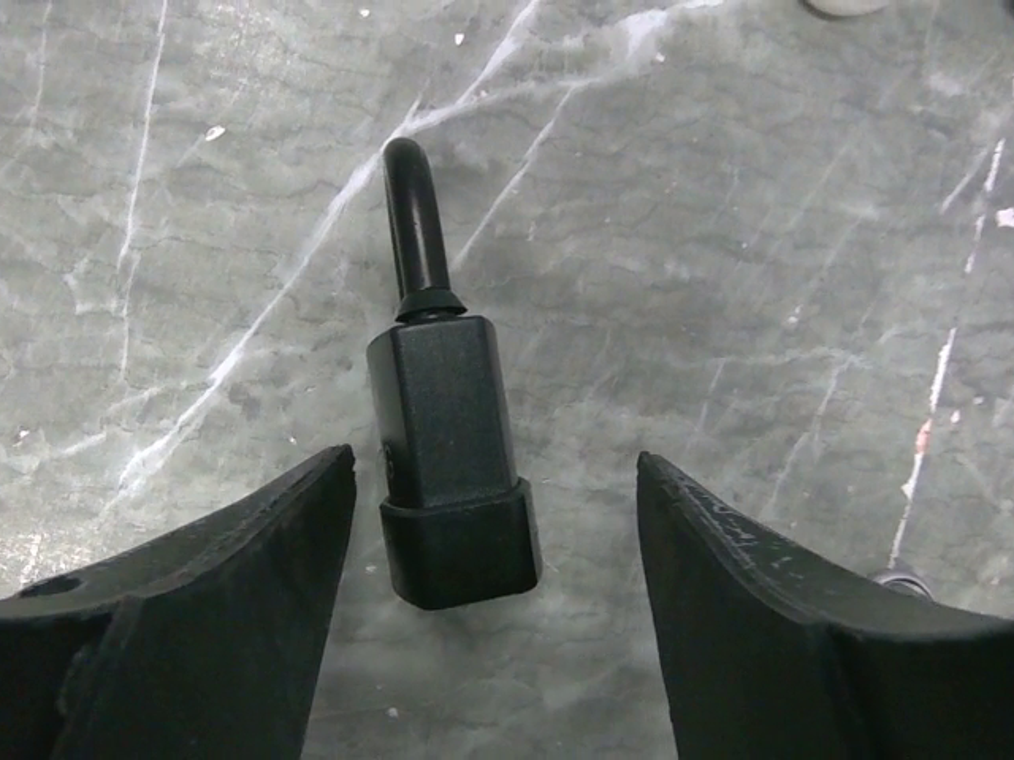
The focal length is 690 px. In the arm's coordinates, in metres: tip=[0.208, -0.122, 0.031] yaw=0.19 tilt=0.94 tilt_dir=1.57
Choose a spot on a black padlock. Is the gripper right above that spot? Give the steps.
Black padlock: at (457, 510)
Where the gripper would land: (494, 464)
Offset right in the picture ≈ -0.014 m
Offset up in the picture ≈ -0.004 m
Picture right, in the arm's axes = (cos(yaw), sin(yaw)) = (cos(0.19), sin(0.19)) = (0.982, 0.189)
Picture up, in the arm's axes = (-sin(yaw), cos(yaw)) = (-0.189, 0.982)
Move = offset right · picture right + offset up · picture up = -0.014 · (0.982, 0.189) + (-0.004) · (-0.189, 0.982) = (-0.013, -0.007) m
New position = tip + move = (0.208, -0.122) + (-0.013, -0.007) = (0.195, -0.129) m
Length of the move = √((-0.013)² + (-0.007)²) = 0.015 m
Lined up (within 0.02 m)? 0.015 < 0.02, so yes
